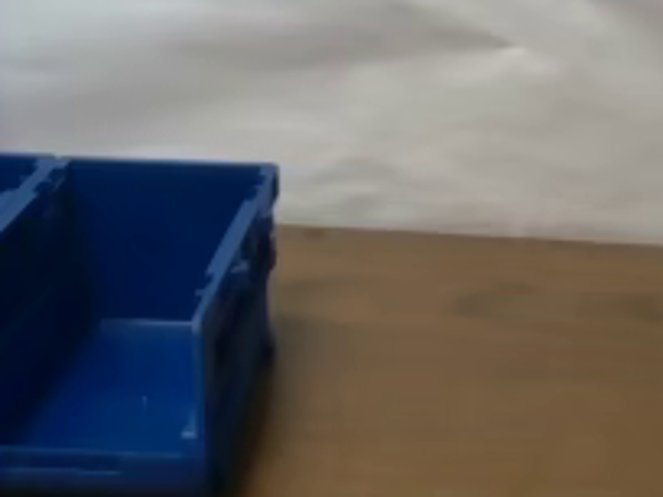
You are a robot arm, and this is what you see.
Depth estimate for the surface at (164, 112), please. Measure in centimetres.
59.5 cm.
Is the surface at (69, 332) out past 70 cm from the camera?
No.
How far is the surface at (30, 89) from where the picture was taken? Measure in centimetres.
60.2 cm.
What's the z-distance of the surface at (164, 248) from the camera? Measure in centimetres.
49.9 cm.
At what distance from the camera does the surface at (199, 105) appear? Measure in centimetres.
59.1 cm.
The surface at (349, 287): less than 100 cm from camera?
Yes.
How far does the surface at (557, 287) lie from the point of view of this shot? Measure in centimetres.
55.6 cm.
